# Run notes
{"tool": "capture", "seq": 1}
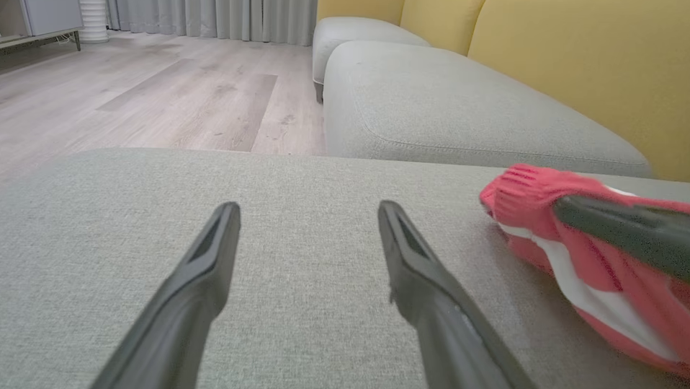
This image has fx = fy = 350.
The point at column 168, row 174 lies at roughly 34 cm from the camera.
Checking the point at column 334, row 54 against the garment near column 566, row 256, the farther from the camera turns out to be the point at column 334, row 54.
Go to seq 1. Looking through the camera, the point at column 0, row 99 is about 136 cm away.
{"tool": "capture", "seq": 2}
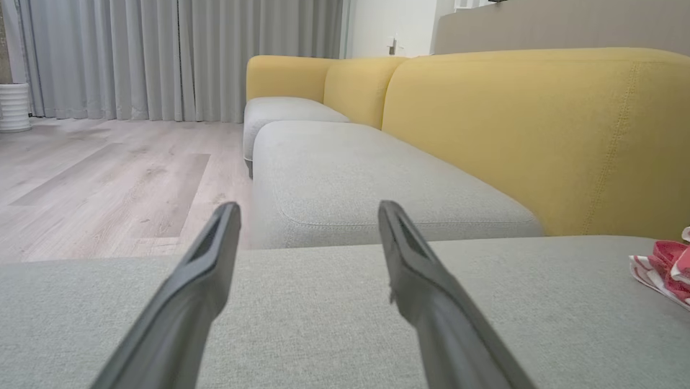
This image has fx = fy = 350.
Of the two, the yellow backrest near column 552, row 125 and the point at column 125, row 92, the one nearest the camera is the yellow backrest near column 552, row 125.
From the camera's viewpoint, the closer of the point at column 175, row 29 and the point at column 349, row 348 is the point at column 349, row 348.
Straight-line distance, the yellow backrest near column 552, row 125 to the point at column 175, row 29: 333 cm.
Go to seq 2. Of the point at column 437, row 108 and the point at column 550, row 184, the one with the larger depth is the point at column 437, row 108.
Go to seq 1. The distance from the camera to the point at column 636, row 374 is 21 cm.
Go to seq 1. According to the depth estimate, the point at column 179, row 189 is 31 cm from the camera.
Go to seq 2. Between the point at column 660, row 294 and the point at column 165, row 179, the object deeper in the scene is the point at column 165, row 179.
